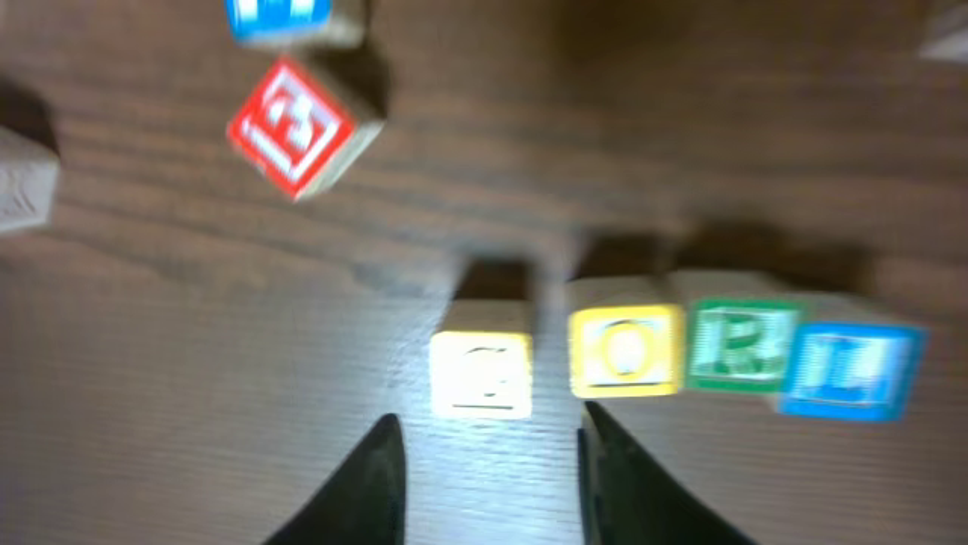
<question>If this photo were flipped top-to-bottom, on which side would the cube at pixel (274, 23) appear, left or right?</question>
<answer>Left.</answer>
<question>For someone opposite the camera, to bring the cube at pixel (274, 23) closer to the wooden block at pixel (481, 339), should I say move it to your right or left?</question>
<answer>Left.</answer>
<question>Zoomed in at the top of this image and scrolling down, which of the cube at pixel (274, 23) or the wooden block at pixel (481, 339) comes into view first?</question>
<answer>The cube.</answer>
